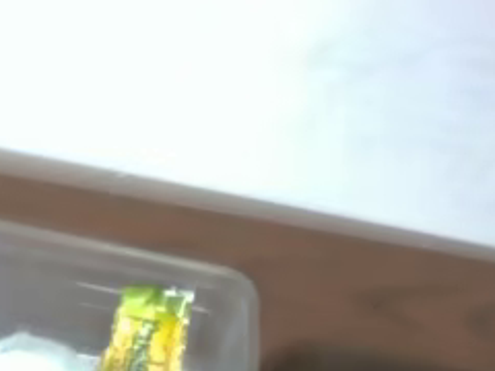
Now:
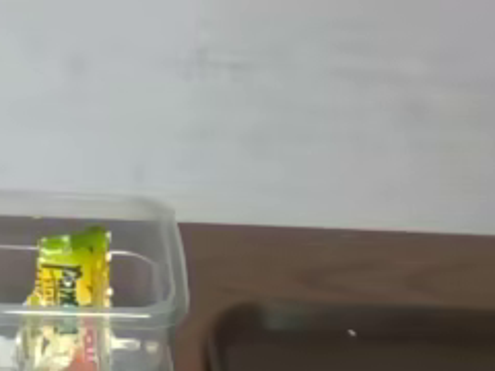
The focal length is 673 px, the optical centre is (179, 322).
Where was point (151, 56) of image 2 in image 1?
[265, 46]
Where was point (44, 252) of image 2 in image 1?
[126, 300]
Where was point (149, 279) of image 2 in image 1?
[220, 345]
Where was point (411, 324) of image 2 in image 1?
out of view
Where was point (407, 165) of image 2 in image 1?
out of view
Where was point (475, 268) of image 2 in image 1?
out of view
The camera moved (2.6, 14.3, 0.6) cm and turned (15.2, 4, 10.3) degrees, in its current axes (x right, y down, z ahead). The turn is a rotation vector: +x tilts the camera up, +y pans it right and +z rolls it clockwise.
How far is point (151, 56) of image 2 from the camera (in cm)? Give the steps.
Match in image 1: (265, 46)
Lens distortion: small
Without the rotation = (265, 46) rotated by (-15.2, -4, -10.3) degrees = (182, 232)
Parallax in y = 232 − 56 = 176 px
Pixels from centre = 232 − 322 = -90 px
Depth = (focal length × move down − pixels from centre × move ahead) ÷ parallax = (673 × 14.3 − (-90) × 0.6) ÷ 176 = (9623.9 − (-54)) ÷ 176 = 9677.9 ÷ 176 = 55.0 cm
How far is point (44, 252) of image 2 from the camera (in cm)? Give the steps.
Match in image 1: (126, 300)
Lens distortion: small
Without the rotation = (126, 300) rotated by (-15.2, -4, -10.3) degrees = (89, 496)
Parallax in y = 496 − 252 = 244 px
Pixels from centre = 496 − 322 = 174 px
Depth = (focal length × move down − pixels from centre × move ahead) ÷ parallax = (673 × 14.3 − 174 × 0.6) ÷ 244 = (9623.9 − 104.4) ÷ 244 = 9519.5 ÷ 244 = 39.0 cm
